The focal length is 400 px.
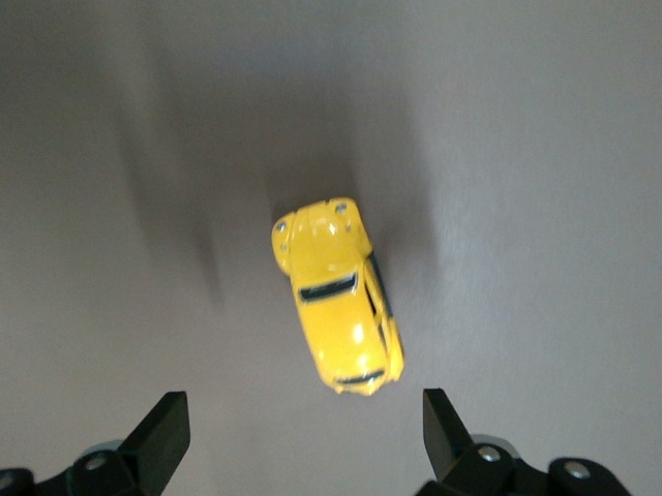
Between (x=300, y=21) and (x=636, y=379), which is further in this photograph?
(x=636, y=379)

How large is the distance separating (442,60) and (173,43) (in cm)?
13.3

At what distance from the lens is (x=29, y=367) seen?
0.828 ft

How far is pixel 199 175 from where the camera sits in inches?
8.36

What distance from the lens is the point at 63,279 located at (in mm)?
236

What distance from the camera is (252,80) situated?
199 millimetres

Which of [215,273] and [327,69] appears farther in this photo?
[215,273]

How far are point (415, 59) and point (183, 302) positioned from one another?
0.587 ft

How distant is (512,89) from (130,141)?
7.68 inches

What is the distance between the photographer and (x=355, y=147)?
201mm

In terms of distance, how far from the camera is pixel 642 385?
0.213 m

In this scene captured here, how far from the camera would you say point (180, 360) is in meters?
0.239

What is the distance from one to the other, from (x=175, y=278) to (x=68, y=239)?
0.219ft

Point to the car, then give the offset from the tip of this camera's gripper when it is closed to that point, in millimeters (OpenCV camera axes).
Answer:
(336,297), offset (12, -38, 20)

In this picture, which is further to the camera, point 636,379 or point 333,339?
point 636,379

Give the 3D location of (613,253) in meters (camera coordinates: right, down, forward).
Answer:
(0.141, 0.002, 0.199)

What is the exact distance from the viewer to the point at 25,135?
0.715 ft

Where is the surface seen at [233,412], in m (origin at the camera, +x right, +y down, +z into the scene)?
(-0.061, 0.100, 0.244)
